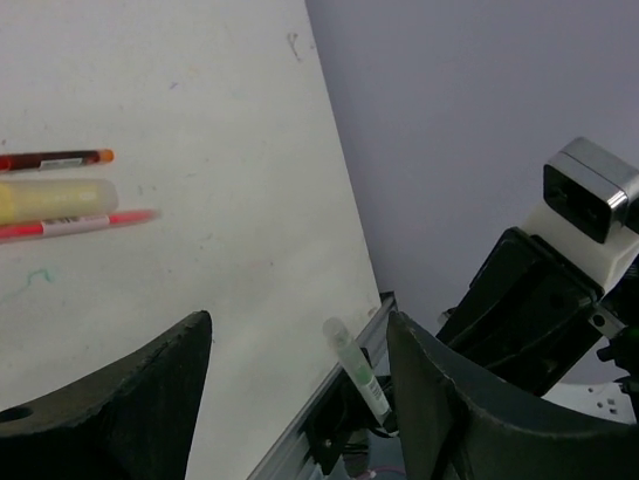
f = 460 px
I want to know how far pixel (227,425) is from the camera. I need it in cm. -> 39.9cm.
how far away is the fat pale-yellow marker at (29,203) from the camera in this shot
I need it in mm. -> 262mm.
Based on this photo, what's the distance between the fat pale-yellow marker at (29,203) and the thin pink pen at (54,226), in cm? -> 2.3cm.
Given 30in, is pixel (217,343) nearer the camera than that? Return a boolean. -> True
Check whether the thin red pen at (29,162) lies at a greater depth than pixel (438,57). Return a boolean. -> False
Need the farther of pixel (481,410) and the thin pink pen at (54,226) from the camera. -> The thin pink pen at (54,226).
